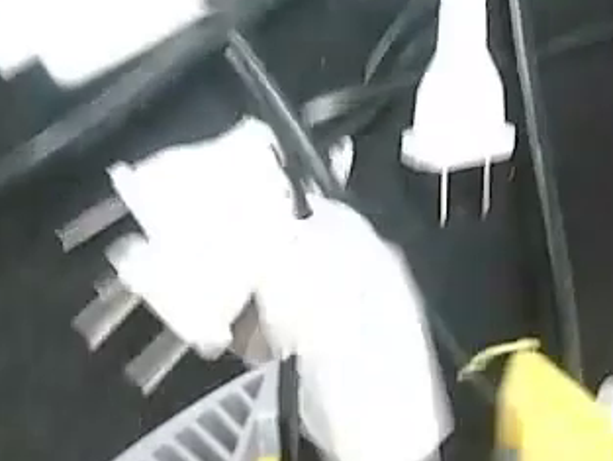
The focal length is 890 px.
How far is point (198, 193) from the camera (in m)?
0.176
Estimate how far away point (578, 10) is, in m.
0.218
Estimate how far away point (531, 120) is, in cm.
21.5
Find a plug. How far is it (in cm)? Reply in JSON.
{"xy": [459, 132], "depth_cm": 19.2}
